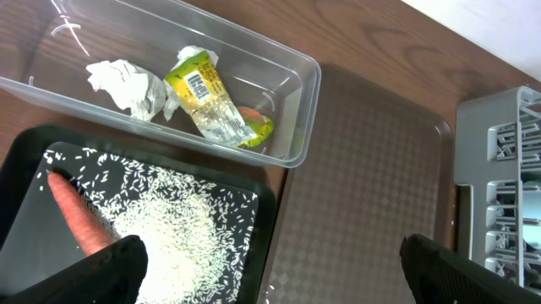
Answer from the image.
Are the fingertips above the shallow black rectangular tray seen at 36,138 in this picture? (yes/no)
no
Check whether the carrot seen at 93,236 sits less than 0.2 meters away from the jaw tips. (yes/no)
no
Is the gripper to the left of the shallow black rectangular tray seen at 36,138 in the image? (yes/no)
no
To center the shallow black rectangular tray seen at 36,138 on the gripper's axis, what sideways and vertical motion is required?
left by 25.4 centimeters; down by 4.3 centimeters
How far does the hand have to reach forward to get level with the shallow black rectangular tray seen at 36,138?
19.7 centimeters
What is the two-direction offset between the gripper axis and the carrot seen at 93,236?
left by 18.5 centimeters; down by 13.0 centimeters
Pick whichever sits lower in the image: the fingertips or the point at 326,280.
the point at 326,280
